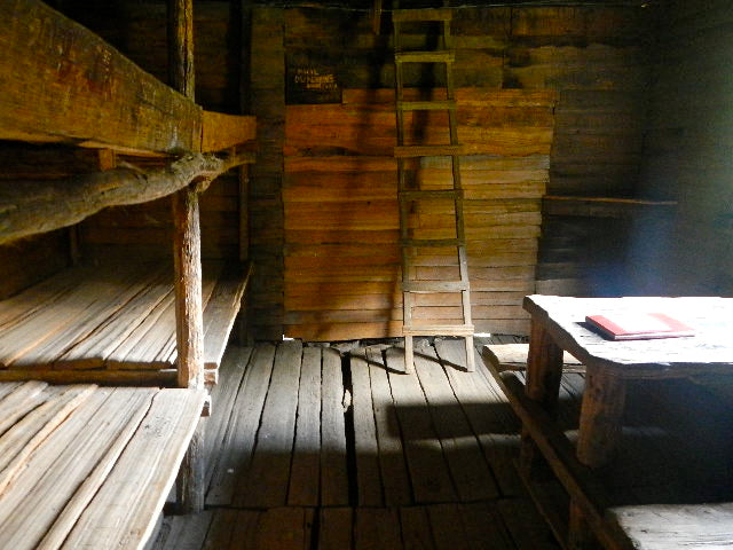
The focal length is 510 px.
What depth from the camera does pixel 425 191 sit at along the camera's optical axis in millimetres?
4496

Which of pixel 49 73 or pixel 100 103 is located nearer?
pixel 49 73

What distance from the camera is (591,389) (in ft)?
7.21

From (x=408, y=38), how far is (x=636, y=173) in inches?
102

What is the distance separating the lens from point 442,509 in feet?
9.68

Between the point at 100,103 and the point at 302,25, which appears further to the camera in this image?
the point at 302,25

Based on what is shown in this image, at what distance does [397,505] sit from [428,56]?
140 inches

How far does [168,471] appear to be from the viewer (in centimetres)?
192

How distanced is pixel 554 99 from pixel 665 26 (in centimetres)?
113

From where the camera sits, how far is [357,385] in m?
4.38

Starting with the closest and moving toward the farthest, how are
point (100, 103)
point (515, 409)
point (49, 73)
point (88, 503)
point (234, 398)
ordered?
point (49, 73) → point (100, 103) → point (88, 503) → point (515, 409) → point (234, 398)

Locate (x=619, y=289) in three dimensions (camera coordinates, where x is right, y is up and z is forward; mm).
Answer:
(2578, -146, 5219)

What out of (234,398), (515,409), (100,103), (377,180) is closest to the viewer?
(100,103)

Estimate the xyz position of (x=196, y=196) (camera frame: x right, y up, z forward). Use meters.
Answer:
(-0.89, 0.41, 2.69)

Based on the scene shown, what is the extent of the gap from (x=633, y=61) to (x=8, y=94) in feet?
17.5

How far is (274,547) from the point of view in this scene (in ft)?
8.70

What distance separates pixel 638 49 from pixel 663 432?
3.58 metres

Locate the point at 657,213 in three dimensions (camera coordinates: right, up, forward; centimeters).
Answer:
(264, 56, 464)

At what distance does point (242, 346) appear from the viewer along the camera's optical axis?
16.6ft

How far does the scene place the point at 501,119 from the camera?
191 inches

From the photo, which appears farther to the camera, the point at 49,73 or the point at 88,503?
the point at 88,503

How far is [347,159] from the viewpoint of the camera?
4805 millimetres

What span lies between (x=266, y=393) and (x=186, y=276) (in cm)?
185
